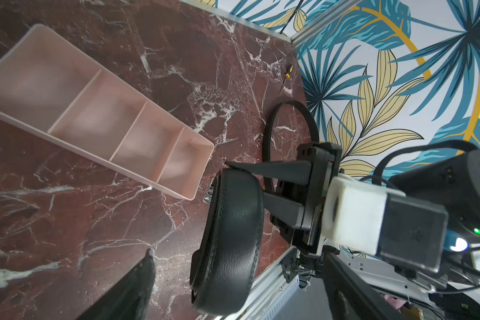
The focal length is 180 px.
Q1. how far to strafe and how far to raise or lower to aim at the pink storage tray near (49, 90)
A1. 29.5 centimeters to the left, 5.2 centimeters up

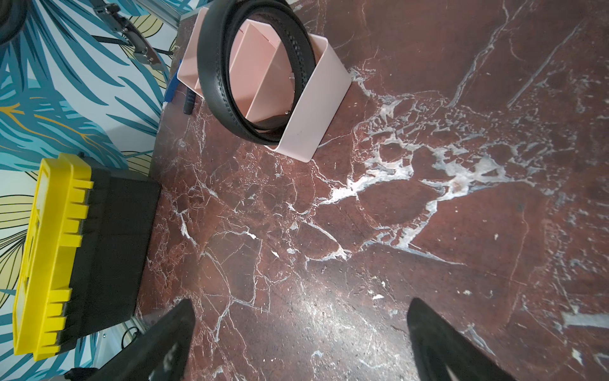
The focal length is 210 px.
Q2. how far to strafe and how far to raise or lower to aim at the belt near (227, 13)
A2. 5.6 centimeters to the left, 12.5 centimeters up

